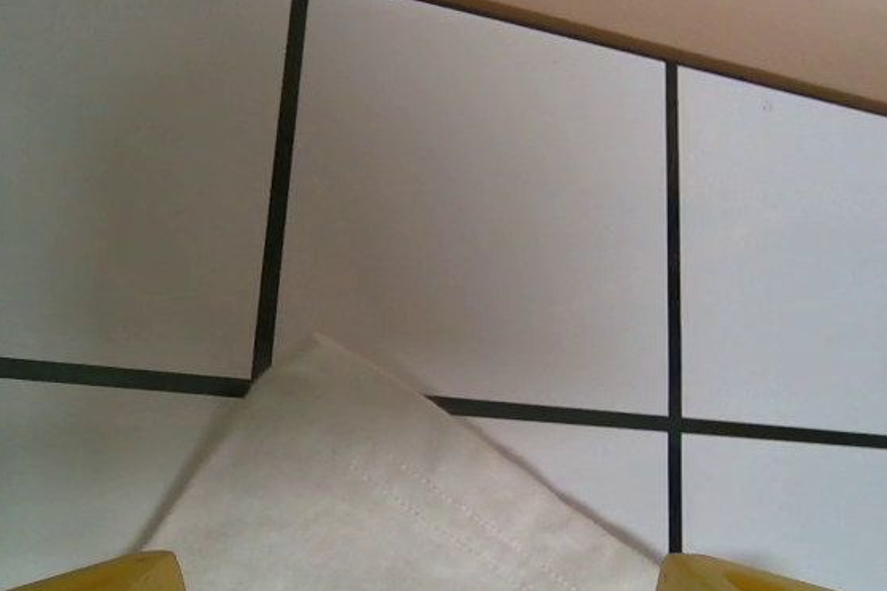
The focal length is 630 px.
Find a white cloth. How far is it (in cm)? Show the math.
Pixel: (390, 582)
Edge pixels: (156, 536), (611, 536)
Span in the image = 611 − 156 = 455 px
True span ≈ 9.9 cm
Distance = focal length × true span / span in the image = 630 × 9.9 / 455 = 13.7 cm
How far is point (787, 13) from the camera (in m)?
0.160
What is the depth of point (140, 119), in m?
0.132
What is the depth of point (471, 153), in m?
0.151
